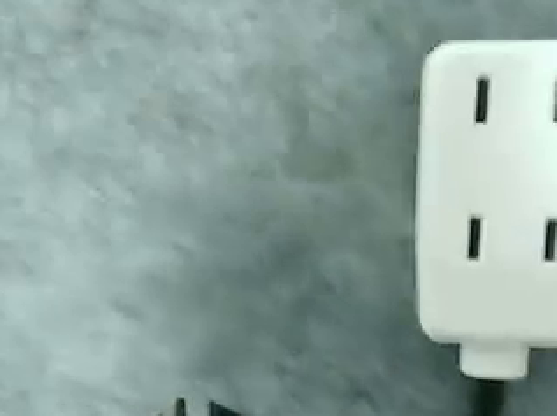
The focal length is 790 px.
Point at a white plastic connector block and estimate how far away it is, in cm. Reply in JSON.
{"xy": [519, 116], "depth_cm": 12.3}
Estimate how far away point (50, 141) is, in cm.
15.4
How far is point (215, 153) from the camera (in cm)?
15.1
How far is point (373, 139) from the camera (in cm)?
14.9
